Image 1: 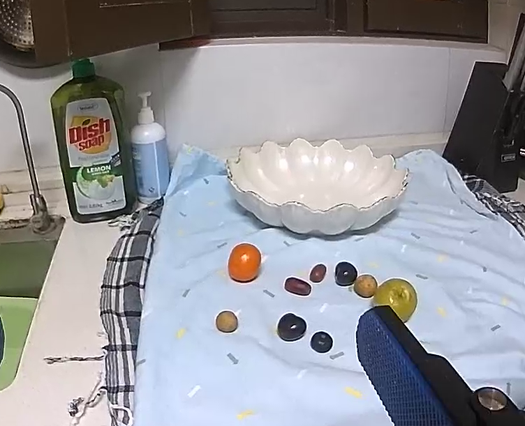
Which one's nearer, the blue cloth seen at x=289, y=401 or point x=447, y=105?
blue cloth seen at x=289, y=401
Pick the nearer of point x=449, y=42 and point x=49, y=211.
point x=49, y=211
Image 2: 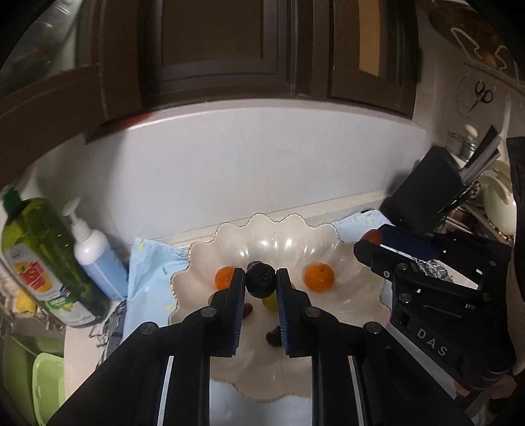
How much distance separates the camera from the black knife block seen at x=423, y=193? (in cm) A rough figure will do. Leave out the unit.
32
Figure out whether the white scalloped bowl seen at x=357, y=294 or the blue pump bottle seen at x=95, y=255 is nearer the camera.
blue pump bottle
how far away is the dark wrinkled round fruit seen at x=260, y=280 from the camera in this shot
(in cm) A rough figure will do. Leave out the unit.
12
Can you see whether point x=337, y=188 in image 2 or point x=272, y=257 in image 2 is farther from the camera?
point x=337, y=188 in image 2
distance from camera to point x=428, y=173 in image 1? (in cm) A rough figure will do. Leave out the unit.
79
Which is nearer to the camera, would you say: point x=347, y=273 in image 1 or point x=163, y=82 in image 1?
point x=347, y=273 in image 1
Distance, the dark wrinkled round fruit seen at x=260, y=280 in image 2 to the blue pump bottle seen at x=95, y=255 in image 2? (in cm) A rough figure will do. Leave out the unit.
24
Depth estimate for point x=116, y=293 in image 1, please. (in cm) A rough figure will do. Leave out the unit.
48
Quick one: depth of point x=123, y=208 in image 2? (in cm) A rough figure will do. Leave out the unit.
26
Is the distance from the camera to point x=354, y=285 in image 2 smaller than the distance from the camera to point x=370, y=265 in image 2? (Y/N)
N
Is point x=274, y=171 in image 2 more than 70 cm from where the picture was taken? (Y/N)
N
